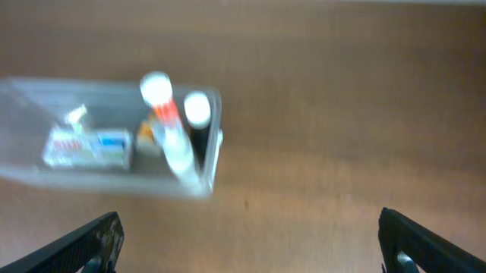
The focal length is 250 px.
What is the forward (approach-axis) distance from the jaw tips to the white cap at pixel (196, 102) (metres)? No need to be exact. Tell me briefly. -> The white cap at pixel (196, 102) is 0.22 m ahead.
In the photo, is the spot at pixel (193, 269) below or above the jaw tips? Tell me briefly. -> In the photo, the spot at pixel (193, 269) is below the jaw tips.
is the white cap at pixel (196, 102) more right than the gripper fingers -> no
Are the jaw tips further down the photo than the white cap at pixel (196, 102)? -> Yes.
